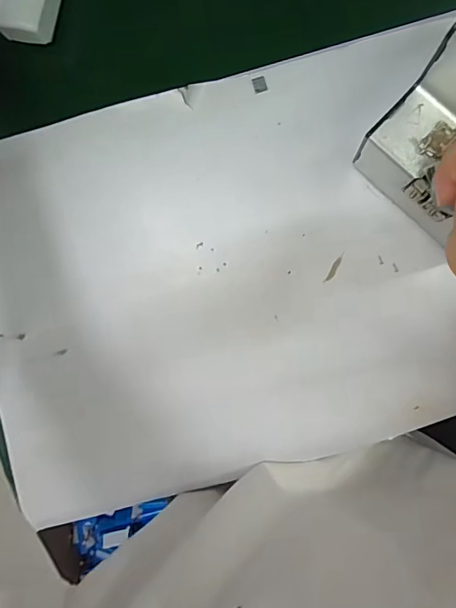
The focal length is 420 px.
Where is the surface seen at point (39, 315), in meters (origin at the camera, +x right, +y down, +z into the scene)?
(-0.163, 0.006, 0.395)

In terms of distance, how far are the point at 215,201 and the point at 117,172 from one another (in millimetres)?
91

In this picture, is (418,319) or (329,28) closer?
(418,319)

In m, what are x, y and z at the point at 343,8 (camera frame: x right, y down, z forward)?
(0.116, -0.298, 0.378)

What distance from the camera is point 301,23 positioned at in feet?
1.270

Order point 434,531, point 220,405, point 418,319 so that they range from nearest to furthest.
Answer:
point 434,531
point 418,319
point 220,405

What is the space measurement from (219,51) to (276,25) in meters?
0.064

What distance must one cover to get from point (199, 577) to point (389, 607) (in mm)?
102

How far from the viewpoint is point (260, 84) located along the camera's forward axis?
36.5 centimetres

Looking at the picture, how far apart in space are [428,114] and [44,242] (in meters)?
0.334

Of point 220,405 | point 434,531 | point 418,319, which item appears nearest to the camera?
point 434,531

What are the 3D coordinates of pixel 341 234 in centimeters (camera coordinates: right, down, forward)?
(10.0, -6.2, 35.9)

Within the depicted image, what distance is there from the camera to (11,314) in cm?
39.6

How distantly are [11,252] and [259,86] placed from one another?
0.266 m

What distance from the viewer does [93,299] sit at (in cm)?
38.6

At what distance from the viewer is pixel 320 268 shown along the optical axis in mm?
364

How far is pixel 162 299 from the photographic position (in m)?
0.379

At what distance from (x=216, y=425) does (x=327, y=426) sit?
0.095 m

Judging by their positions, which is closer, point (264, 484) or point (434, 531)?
point (434, 531)

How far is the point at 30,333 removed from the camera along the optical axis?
398 millimetres

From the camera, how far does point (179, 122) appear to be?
36.7 centimetres

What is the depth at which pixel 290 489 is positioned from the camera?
36.5 cm
